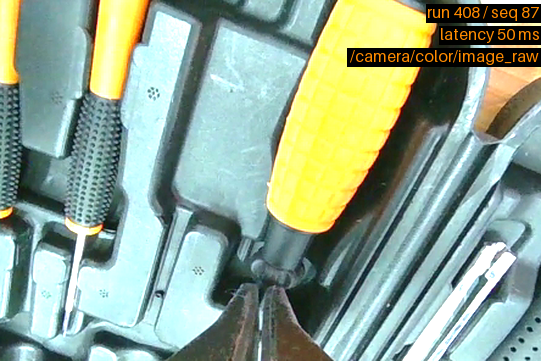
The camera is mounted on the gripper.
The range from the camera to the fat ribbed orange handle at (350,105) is 0.106 metres.
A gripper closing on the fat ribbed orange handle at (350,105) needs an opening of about 0.024 metres.
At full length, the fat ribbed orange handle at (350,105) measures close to 0.058 metres.
